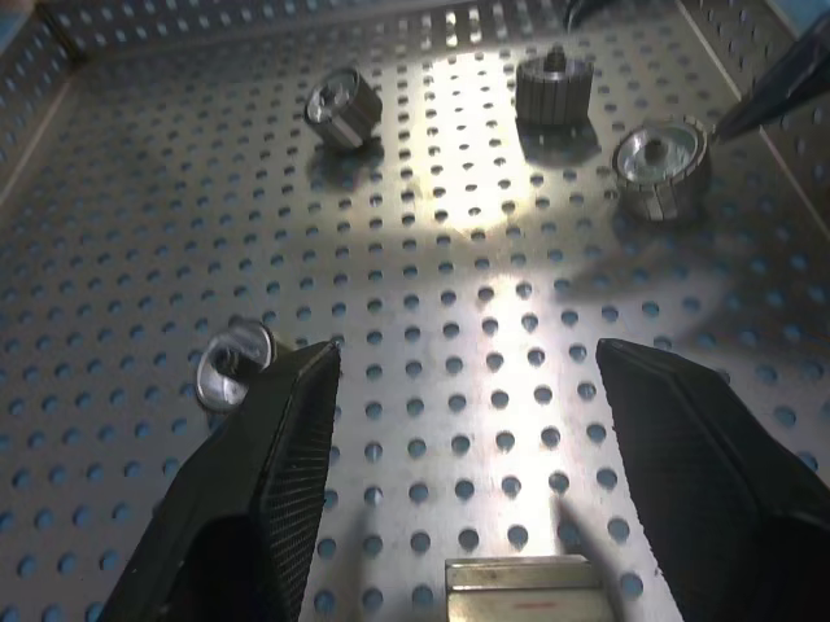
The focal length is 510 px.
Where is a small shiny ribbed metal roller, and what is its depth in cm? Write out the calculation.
Pixel: (554, 83)
Edge pixels: (550, 126), (558, 46)
Size in pixels = √((558 − 550)² + (126 − 46)²) = 80 px
Real size ≈ 3.5 cm
Depth = focal length × real size / size in pixels = 510 × 3.5 / 80 = 22.3 cm
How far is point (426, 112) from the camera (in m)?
0.269
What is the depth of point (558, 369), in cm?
17.7
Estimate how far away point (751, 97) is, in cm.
13.8
